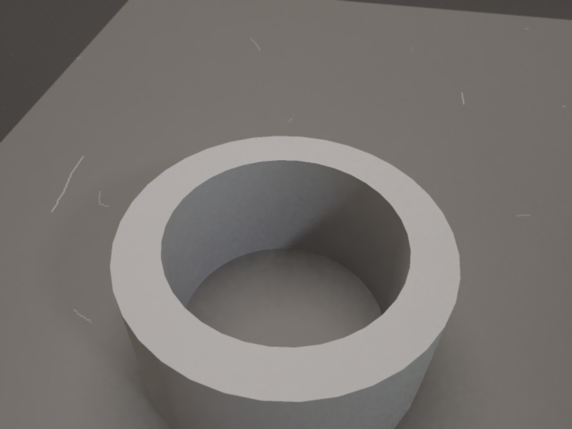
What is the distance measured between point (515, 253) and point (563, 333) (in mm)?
40

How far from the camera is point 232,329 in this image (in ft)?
0.628

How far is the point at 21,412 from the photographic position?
0.168 metres

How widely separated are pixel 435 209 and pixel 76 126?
0.656ft

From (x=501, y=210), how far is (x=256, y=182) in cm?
12.1

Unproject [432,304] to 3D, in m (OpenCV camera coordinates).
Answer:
(0.040, 0.025, 0.143)

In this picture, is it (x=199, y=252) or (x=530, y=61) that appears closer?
(x=199, y=252)

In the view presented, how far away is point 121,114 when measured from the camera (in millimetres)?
288

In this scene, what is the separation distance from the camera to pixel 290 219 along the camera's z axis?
0.680 ft

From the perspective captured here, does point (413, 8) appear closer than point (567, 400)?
No

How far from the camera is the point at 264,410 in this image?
0.126 m

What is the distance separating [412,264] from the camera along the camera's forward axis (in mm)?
153

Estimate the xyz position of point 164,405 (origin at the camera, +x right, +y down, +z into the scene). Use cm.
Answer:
(-3.7, 5.8, 15.6)

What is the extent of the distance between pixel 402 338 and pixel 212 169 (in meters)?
0.088

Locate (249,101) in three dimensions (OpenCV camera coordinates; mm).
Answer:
(-21, -65, 299)

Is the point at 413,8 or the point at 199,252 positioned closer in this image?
the point at 199,252

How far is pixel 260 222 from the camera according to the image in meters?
0.207

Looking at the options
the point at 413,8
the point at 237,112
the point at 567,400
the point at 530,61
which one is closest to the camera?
the point at 567,400

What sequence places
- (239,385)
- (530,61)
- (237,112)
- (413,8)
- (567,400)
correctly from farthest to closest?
(413,8)
(530,61)
(237,112)
(567,400)
(239,385)

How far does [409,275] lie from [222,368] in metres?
0.060

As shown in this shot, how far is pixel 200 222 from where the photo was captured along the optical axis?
0.613 feet

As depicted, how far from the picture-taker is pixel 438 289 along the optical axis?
14.7 cm

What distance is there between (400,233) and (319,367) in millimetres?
58
